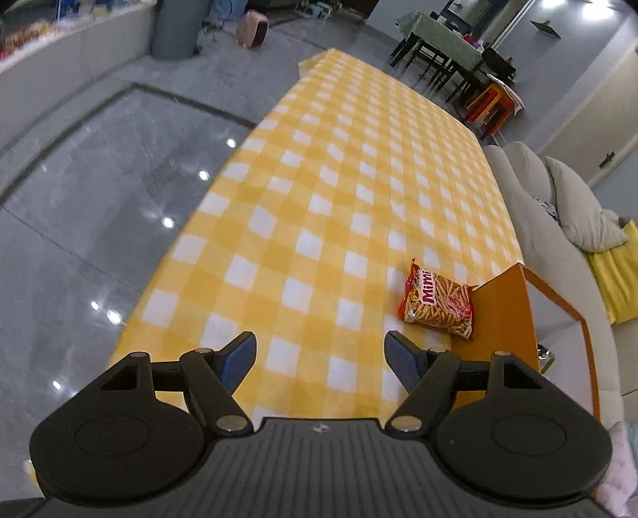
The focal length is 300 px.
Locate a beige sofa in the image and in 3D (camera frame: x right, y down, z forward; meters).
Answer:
[558, 222], at (0.931, -0.171, 0.882)

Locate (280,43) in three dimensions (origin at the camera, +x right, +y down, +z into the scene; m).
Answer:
(-0.290, -1.602, 1.682)

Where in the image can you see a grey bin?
(175, 28)

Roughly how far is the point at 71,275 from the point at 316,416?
640mm

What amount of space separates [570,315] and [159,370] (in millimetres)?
468

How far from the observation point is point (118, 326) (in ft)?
1.681

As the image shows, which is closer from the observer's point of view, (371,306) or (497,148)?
(371,306)

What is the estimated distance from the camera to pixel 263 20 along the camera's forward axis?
1284 millimetres

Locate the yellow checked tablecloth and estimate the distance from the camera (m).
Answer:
(319, 207), 0.338 m

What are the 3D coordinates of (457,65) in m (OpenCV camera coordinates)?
(1.501, -2.198, 2.459)

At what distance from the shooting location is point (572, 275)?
0.679 m

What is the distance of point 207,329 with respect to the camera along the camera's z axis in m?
0.217

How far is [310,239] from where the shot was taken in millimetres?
306

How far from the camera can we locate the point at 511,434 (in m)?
0.049

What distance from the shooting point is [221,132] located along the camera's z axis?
931mm

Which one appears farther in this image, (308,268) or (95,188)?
(95,188)

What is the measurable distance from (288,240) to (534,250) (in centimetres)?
77.3

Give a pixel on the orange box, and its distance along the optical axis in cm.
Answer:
(503, 322), 25.5 cm

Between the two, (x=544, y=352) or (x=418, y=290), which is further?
(x=544, y=352)

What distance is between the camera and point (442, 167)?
55.9 centimetres

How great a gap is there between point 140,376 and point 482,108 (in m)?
2.984
